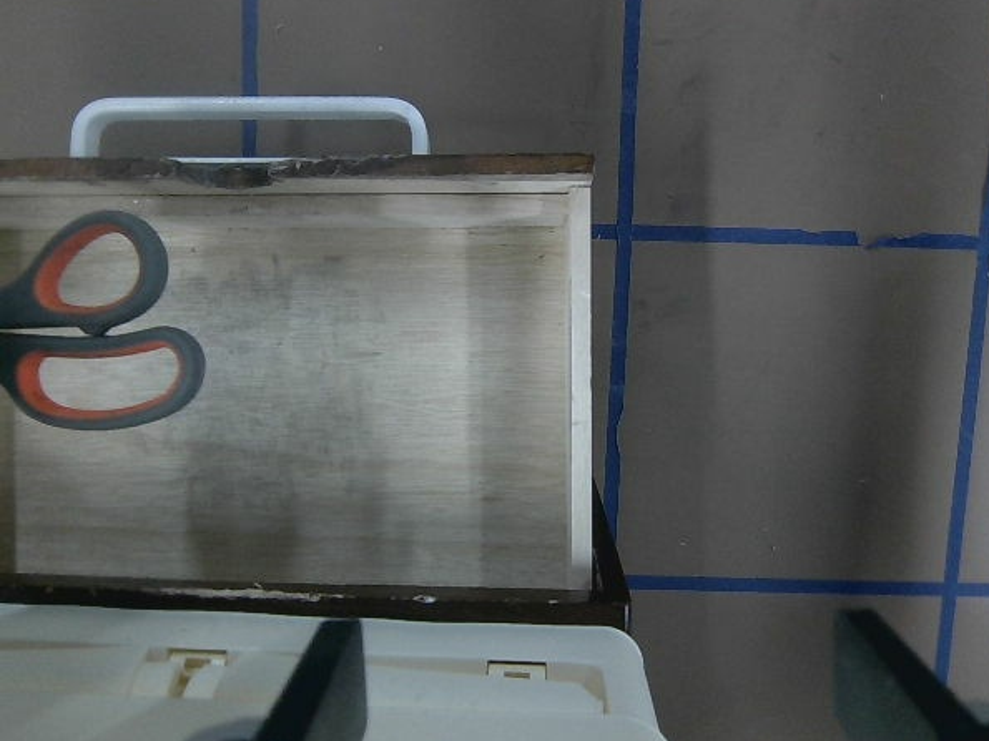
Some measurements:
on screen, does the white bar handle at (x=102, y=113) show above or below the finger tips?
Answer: above
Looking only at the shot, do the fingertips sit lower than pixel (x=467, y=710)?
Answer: no
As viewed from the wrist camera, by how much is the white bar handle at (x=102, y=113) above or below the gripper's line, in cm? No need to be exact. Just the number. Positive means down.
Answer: -15
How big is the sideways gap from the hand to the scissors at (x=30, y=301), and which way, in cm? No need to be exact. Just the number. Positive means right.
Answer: -21
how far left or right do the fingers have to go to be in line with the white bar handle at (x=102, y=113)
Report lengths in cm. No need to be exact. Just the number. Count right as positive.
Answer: -22
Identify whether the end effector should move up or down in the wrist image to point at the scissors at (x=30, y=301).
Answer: up
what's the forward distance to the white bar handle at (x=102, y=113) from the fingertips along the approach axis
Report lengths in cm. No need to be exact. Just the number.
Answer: 22
